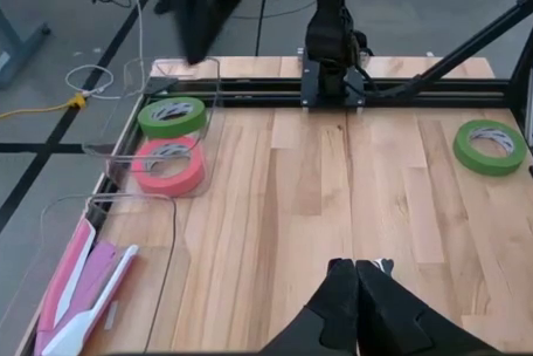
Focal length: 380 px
If a strip of tape covers one side edge of the picture far enough to hide the pink staple remover at (83, 286) but not the green tape roll at (491, 165), which edge is it on: right or left?
A: left B: right
A
If you tore the picture into two strips with a vertical tear separating the green tape roll at (491, 165) from the pink staple remover at (83, 286), which strip would the pink staple remover at (83, 286) be on, the right or left strip?
A: right B: left
B
